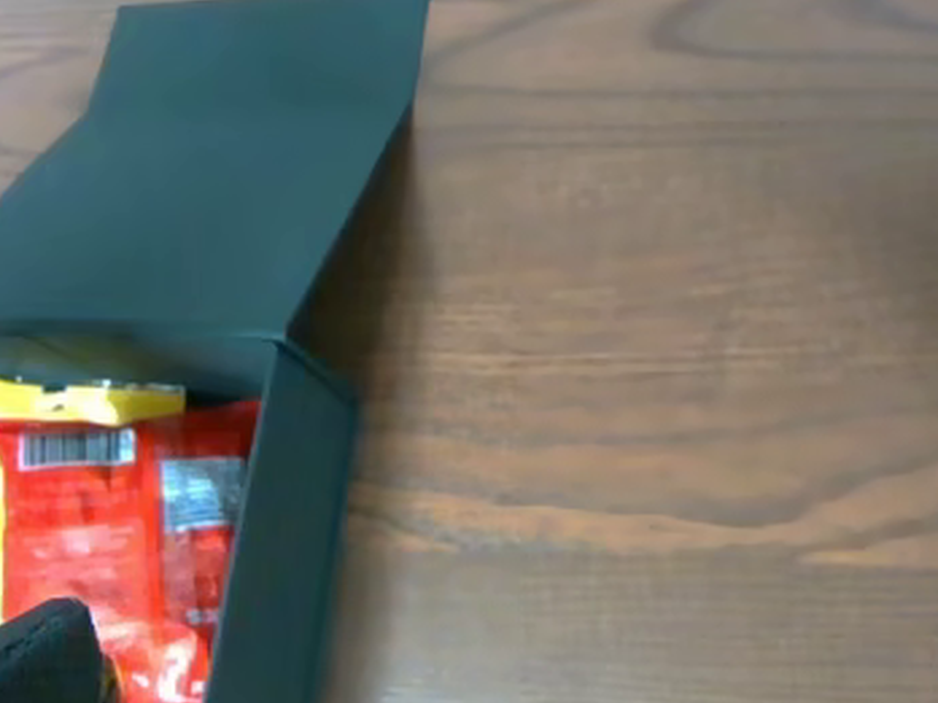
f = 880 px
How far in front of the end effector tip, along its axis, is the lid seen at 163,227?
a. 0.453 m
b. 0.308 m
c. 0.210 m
b
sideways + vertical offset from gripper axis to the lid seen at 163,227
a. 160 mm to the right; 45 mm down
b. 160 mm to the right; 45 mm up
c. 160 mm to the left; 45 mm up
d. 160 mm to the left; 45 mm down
d
